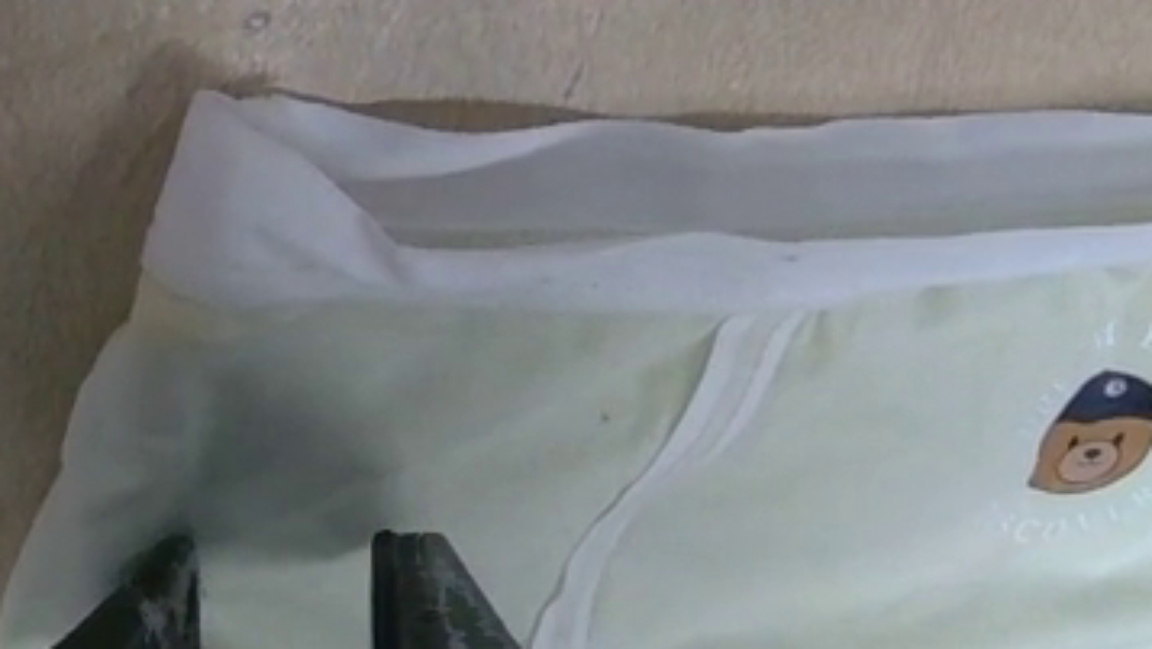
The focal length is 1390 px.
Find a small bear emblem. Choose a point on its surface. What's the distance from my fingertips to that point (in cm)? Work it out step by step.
Where the fingertips would meet: at (312, 564), depth ≈ 14.8 cm
Small bear emblem: at (1101, 437), depth ≈ 19.7 cm
Ahead = object depth - fingertip depth = 19.7 - 14.8 = 4.9 cm
Right of the fingertips ≈ 11.0 cm
Down from the fingertips ≈ -1.0 cm
Distance = sqrt(ahead^2 + right^2 + down^2) = sqrt(4.9^2 + 11.0^2 + (-1.0)^2) = 12.1 cm
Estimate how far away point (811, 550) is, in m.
0.188
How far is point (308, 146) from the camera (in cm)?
12.7
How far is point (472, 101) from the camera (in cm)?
13.1
